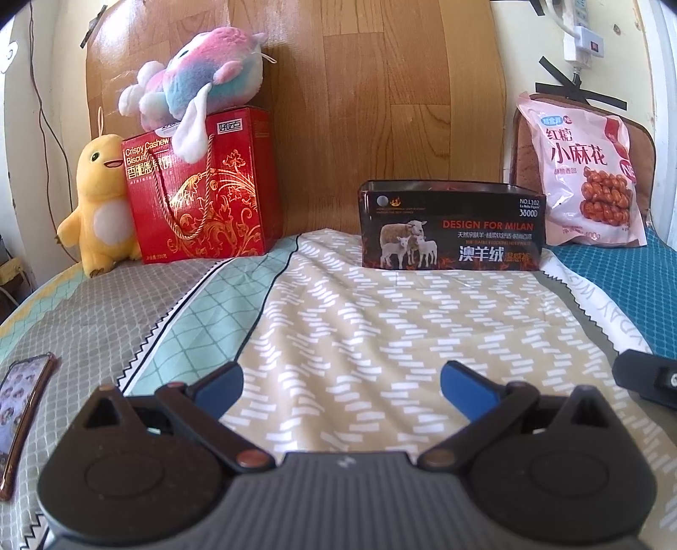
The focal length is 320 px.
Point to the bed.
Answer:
(381,330)

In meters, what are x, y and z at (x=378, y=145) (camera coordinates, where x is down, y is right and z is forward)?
(-0.210, 0.047, 0.420)

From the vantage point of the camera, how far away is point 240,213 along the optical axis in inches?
14.64

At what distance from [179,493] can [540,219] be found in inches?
13.56

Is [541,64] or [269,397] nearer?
[269,397]

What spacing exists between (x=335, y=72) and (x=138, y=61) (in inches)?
14.02

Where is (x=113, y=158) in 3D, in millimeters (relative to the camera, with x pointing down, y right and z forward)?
(-189, -331, 328)

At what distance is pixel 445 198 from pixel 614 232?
27.7cm

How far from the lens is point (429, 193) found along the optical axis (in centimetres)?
28.3

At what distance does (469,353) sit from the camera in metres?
0.191

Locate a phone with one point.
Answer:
(21,406)

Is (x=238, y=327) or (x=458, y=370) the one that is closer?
(x=458, y=370)

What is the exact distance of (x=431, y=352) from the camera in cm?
19.8

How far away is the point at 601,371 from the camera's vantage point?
0.497 ft

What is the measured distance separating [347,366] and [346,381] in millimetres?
13

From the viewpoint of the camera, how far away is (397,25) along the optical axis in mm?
323

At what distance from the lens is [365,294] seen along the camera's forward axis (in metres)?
0.272

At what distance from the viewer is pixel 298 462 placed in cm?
5.9

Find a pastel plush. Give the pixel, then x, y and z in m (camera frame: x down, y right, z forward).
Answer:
[198, 88], at (-0.225, -0.164, 0.269)

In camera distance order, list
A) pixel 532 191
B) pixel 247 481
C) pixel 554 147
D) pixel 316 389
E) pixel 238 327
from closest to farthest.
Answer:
pixel 247 481
pixel 316 389
pixel 238 327
pixel 532 191
pixel 554 147

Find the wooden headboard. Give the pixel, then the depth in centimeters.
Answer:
(381, 105), 38.7 centimeters
